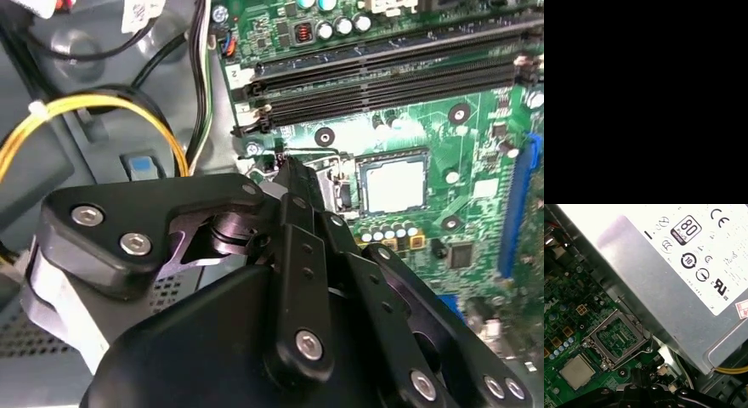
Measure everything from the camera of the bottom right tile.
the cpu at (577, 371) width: 3.3 cm
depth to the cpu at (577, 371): 20.2 cm
